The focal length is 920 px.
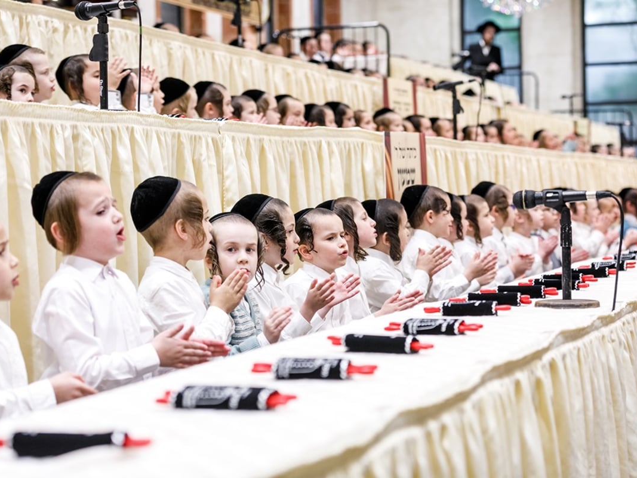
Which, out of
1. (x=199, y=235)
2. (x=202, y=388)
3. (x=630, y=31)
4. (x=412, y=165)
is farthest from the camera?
(x=630, y=31)

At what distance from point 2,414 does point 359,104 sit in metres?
6.86

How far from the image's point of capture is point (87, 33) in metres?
5.89

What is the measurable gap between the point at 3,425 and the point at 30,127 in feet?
6.58

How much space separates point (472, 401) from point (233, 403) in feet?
1.68

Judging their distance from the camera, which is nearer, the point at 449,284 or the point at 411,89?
the point at 449,284

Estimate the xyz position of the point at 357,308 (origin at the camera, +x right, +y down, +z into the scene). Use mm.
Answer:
(175, 314, 4166)

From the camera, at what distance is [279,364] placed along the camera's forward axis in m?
2.02

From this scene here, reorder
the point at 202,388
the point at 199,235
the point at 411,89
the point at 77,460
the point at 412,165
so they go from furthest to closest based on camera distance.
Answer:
the point at 411,89 > the point at 412,165 > the point at 199,235 > the point at 202,388 > the point at 77,460

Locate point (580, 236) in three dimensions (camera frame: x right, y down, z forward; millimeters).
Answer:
(2272, -23, 7983)

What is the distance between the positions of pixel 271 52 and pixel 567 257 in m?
5.56

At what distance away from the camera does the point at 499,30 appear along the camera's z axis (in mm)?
17156

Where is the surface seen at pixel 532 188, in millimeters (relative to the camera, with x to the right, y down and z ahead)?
(1805, -425, 7760)

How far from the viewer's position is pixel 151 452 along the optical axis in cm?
142

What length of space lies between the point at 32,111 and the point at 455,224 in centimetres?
286

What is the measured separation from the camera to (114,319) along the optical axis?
2.69 metres

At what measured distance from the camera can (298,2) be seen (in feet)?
46.0

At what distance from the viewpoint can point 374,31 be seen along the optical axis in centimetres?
1722

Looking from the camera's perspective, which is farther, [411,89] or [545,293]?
[411,89]

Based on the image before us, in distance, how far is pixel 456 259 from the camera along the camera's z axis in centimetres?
556

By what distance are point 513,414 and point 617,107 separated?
16.5m

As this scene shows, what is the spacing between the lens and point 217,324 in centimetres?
290

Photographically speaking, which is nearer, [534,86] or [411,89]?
[411,89]
